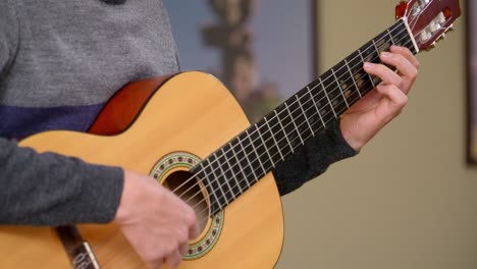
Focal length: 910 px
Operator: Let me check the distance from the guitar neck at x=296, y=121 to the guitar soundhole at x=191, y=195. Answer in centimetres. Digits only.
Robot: 22
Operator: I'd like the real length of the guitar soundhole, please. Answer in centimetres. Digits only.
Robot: 9
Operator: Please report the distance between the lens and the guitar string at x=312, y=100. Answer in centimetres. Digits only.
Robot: 145
